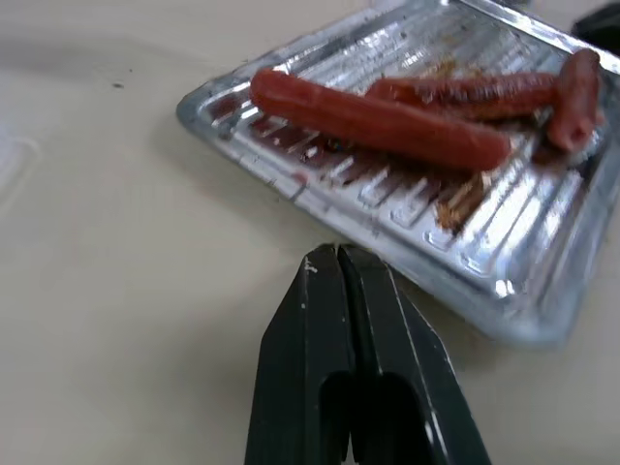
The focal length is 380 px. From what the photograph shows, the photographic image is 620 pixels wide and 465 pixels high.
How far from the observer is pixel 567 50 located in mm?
221

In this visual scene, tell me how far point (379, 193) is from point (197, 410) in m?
0.088

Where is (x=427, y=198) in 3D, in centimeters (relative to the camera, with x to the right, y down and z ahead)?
(4.2, -1.3, 13.4)

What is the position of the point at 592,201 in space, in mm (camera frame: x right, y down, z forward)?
(107, -12, 141)

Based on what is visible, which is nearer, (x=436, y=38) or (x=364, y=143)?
(x=364, y=143)

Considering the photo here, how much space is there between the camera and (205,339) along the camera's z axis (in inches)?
3.82

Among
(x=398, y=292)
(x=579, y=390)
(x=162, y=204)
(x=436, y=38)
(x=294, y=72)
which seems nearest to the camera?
(x=398, y=292)

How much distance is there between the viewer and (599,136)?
0.167m

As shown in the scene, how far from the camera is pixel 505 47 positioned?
0.218 meters

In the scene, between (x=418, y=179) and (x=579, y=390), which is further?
(x=418, y=179)

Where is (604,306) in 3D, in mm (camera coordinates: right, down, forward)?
(90, 22, 113)

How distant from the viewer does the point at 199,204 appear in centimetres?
12.4

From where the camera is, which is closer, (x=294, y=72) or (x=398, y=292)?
(x=398, y=292)

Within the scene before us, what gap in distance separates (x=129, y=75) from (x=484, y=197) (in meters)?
0.156

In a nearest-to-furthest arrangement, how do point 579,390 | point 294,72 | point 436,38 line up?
1. point 579,390
2. point 294,72
3. point 436,38

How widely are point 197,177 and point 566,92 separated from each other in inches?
6.14

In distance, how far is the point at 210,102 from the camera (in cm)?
15.3

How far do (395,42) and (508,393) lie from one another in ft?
0.602

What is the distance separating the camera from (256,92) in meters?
0.147

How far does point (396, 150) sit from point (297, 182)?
0.041 metres

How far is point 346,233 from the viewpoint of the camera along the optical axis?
0.396ft

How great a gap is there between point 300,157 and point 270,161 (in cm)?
1.1

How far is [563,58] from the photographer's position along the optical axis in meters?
0.216
